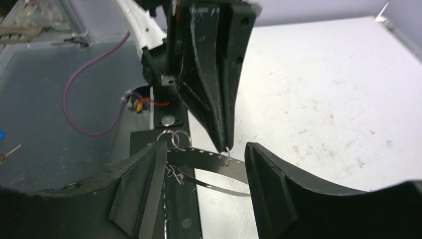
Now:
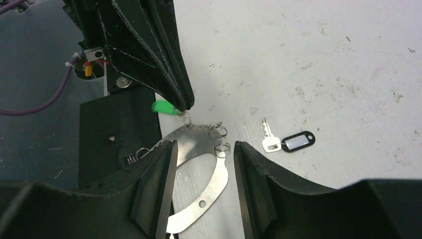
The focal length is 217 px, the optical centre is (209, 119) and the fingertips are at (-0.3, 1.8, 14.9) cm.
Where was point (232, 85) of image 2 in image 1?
[248, 136]
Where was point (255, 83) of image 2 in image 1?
[265, 138]
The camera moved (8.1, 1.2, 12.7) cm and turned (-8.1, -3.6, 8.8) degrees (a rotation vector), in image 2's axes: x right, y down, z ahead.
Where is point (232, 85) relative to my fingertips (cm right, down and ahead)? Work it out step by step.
Same point in image 1: (248, 136)
Lens distortion: small
Corrected for the turn = (248, 136) rotated by (8.1, 3.6, -8.8) degrees = (262, 98)
Parallax in x = 262 - 232 = 30 px
Pixels from centre = 262 - 209 = 53 px
Depth = (focal length · move right - pixels from centre · move ahead) / parallax = (217 · 8.1 - 53 · 12.7) / 30 = (1757.7 - 673.1) / 30 = 1084.6 / 30 = 36.2 cm
Right of the camera = (x - centre x) · depth / focal length = (232 - 209) · 36.2 / 217 = 3.8 cm
Down from the camera = (y - centre y) · depth / focal length = (85 - 119) · 36.2 / 217 = -5.7 cm
From the fingertips = (right, down, depth) - fingertips = (3.8, -5.7, 36.2) - (-0.3, 1.8, 14.9) = (4.1, -7.5, 21.3) cm
Would the fingertips close on that exact spot? no
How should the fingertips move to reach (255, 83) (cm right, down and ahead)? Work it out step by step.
Same point in image 1: (265, 138)
Lens distortion: small
Corrected for the turn = (265, 138) rotated by (8.1, 3.6, -8.8) degrees = (280, 97)
Parallax in x = 280 - 255 = 25 px
Pixels from centre = 280 - 209 = 71 px
Depth = (focal length · move right - pixels from centre · move ahead) / parallax = (217 · 8.1 - 71 · 12.7) / 25 = (1757.7 - 901.7) / 25 = 856 / 25 = 34.2 cm
Right of the camera = (x - centre x) · depth / focal length = (255 - 209) · 34.2 / 217 = 7.2 cm
Down from the camera = (y - centre y) · depth / focal length = (83 - 119) · 34.2 / 217 = -5.7 cm
From the fingertips = (right, down, depth) - fingertips = (7.2, -5.7, 34.2) - (-0.3, 1.8, 14.9) = (7.5, -7.5, 19.3) cm
Would the fingertips close on that exact spot? no
